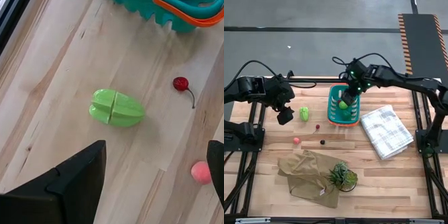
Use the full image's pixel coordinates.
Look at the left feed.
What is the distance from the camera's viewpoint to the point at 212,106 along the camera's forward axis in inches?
12.47

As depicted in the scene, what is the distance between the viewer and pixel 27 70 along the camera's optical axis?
366mm

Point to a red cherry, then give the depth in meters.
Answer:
[180,84], 0.314 meters

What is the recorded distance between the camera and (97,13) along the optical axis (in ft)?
1.178

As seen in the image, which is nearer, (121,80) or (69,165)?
(69,165)

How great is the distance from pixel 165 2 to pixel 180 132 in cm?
18.2

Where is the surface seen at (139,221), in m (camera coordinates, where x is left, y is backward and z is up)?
(-0.042, -0.316, -0.163)

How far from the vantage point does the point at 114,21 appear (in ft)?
1.160

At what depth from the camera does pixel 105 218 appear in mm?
324

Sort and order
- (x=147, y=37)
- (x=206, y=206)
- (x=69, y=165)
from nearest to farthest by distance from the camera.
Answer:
1. (x=69, y=165)
2. (x=206, y=206)
3. (x=147, y=37)

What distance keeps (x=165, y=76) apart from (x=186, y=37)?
7.2cm

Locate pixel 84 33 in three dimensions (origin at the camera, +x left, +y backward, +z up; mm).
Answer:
(42, -359, 127)

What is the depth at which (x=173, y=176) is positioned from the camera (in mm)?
315

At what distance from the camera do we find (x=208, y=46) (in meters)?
0.327

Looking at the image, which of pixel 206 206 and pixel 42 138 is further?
pixel 42 138

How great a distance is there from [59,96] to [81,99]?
3.5cm

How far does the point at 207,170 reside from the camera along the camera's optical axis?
0.286m

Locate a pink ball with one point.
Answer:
(200, 172)

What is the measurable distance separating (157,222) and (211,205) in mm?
84
